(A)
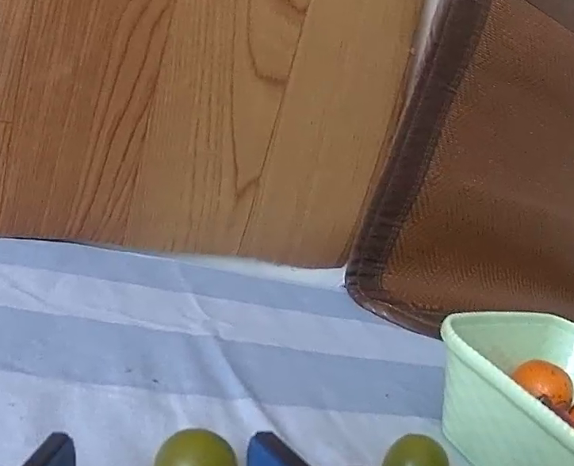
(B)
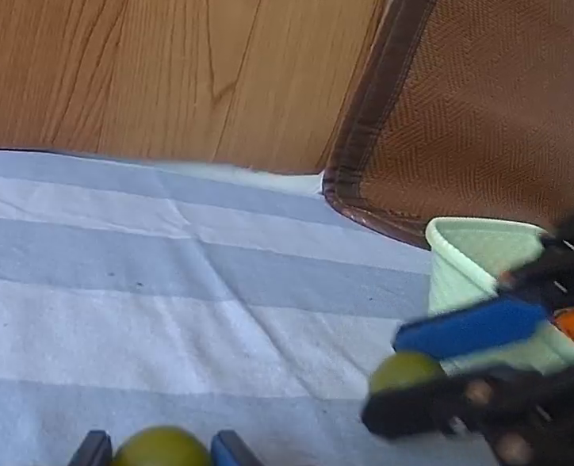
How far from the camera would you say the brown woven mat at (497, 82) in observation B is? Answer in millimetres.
Approx. 488 millimetres.
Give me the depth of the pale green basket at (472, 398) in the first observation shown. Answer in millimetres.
Approx. 262 millimetres.
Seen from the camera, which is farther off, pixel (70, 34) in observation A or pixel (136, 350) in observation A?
Pixel (70, 34) in observation A.
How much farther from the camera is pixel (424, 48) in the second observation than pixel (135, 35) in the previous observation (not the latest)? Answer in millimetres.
81 millimetres.
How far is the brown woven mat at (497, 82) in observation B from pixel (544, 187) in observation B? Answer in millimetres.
Approx. 153 millimetres.
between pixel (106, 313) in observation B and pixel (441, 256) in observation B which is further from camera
Pixel (441, 256) in observation B.
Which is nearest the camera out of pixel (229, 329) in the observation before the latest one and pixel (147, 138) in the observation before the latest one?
Pixel (229, 329) in the observation before the latest one.
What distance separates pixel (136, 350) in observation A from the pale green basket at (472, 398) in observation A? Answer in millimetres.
Approx. 162 millimetres.
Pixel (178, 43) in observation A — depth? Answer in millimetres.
Approx. 372 millimetres.
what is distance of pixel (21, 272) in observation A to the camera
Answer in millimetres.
Approx. 314 millimetres.
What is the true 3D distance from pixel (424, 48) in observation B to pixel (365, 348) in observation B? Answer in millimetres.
Approx. 274 millimetres.
